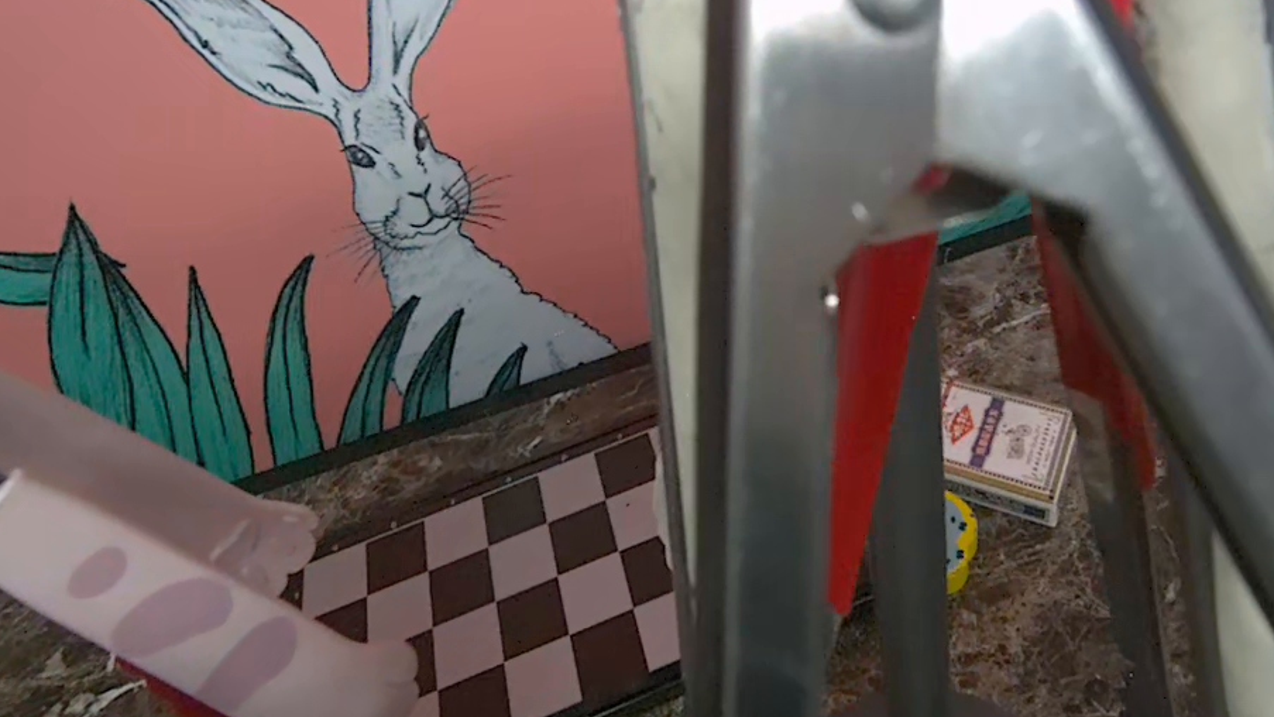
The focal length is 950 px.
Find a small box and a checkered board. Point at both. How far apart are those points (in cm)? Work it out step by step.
Small box: pixel (1009, 438), depth ≈ 50.0 cm
Checkered board: pixel (519, 586), depth ≈ 47.1 cm
Offset across the image ≈ 25.9 cm
Depth offset = 50.0 - 47.1 = 2.9 cm
Total distance = sqrt(offset across the image^2 + depth offset^2) = sqrt(25.9^2 + 2.9^2) = 26.1 cm
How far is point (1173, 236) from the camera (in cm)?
6.3
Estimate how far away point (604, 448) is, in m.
0.53
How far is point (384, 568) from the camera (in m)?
0.49
